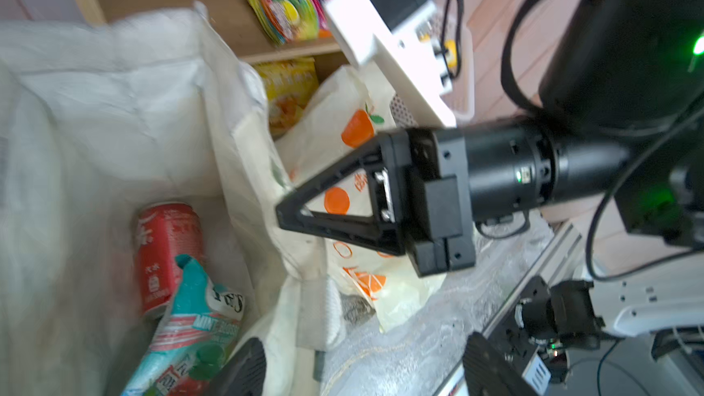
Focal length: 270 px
The vertical direction in the picture that takes the teal-and-white snack packet near [188, 334] to the red drink can near [165, 253] is up.
For the teal-and-white snack packet near [188, 334] to be centred across the width of the image, it must move to the right.
Relative to the gripper, the red drink can near [165, 253] is on the left.
